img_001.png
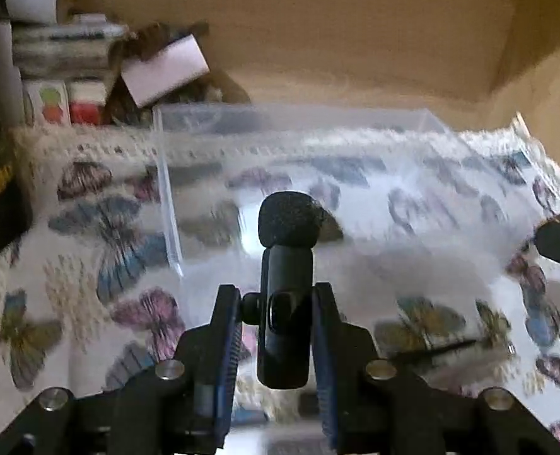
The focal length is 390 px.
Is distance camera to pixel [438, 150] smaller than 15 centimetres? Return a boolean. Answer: false
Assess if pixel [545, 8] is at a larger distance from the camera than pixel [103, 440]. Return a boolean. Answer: true
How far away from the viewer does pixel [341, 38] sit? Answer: about 39.9 centimetres
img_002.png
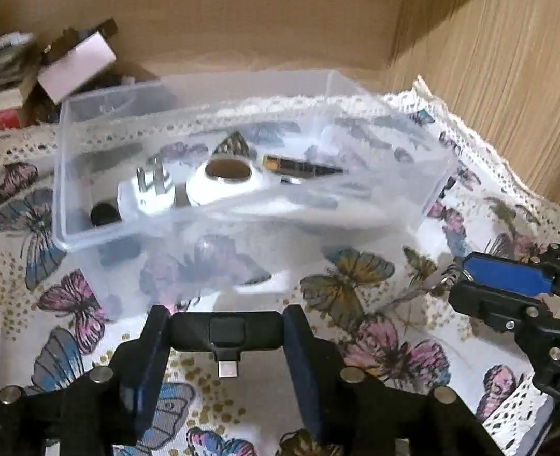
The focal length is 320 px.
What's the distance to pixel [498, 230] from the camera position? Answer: about 26.3 centimetres
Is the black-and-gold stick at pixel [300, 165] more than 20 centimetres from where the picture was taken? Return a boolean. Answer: true
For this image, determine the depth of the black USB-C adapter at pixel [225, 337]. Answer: about 11.0 centimetres
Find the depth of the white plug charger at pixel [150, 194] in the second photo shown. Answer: about 18.6 centimetres
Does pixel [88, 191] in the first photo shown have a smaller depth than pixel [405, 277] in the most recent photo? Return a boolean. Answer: false
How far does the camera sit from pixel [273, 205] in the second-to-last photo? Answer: about 11.9 centimetres
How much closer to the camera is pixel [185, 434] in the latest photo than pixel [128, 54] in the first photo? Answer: 16.6 centimetres
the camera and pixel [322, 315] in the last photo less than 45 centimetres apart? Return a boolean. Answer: true
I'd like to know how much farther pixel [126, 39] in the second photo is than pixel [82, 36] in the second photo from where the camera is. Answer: about 6.8 centimetres
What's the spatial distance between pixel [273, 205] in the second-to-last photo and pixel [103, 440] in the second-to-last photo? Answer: about 8.2 centimetres
